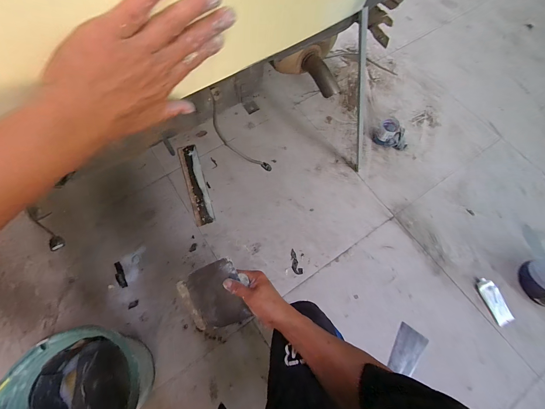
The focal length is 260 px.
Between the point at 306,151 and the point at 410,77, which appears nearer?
the point at 306,151

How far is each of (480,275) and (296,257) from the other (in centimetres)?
58.9

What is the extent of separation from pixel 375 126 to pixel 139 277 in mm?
1002

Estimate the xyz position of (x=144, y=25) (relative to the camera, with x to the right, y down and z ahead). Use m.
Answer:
(-0.100, -0.139, 0.203)

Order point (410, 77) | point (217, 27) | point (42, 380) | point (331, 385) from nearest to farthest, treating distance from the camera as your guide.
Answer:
point (217, 27) → point (331, 385) → point (42, 380) → point (410, 77)

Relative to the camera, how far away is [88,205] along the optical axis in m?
0.885

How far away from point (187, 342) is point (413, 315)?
0.684m

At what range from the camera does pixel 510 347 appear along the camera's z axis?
0.749 metres

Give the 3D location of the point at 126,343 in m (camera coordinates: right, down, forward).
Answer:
(-0.333, 0.318, 0.594)

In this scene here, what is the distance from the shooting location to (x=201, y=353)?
2.465 feet

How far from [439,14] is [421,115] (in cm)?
48.0

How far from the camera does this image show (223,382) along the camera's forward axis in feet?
2.381

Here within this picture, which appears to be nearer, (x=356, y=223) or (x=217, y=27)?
(x=217, y=27)

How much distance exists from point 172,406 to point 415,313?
2.441 ft

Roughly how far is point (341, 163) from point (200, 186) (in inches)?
21.14

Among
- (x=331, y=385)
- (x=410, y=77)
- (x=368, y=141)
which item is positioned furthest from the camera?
(x=410, y=77)

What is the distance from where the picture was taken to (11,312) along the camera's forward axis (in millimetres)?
780

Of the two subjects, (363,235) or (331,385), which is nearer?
(331,385)

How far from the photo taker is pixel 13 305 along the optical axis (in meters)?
0.785

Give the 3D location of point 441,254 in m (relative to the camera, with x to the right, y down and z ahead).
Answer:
(0.568, 0.168, 0.870)

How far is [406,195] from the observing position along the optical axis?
93.5cm

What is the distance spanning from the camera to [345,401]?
41.3 cm

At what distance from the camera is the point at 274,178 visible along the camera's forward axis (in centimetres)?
94.9
